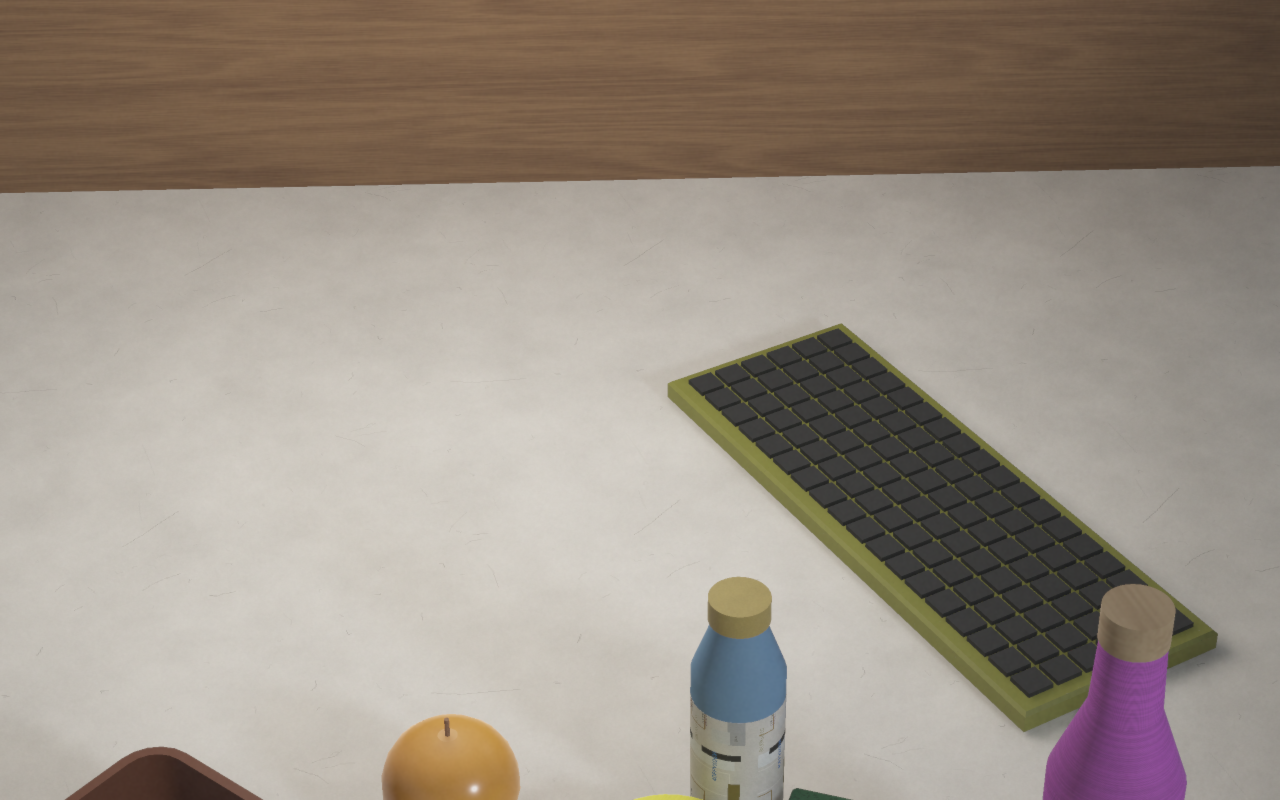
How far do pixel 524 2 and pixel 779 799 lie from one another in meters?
0.677

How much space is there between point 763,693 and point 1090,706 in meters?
0.183

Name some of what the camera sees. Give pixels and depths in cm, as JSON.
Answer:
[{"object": "bottle", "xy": [738, 698], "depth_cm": 119.4}]

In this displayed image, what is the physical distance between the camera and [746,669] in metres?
1.190

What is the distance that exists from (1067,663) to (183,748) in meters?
0.465

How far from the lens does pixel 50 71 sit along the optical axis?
1738 mm

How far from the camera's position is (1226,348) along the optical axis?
5.301 ft

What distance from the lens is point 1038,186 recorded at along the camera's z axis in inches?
70.30

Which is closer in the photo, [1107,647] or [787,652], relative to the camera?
[1107,647]

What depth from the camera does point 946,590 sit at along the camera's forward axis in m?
1.392

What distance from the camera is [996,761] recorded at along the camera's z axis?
51.37 inches

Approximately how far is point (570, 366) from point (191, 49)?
363 mm

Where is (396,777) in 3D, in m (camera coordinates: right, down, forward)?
(-0.117, 0.182, 1.227)

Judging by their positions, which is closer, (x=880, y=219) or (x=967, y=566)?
(x=967, y=566)

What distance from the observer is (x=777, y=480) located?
1.482m

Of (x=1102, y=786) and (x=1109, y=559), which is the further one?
(x=1109, y=559)

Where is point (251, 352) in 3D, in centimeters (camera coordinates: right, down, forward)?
(-24.8, -3.0, 162.2)

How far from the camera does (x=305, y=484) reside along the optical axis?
150.6cm
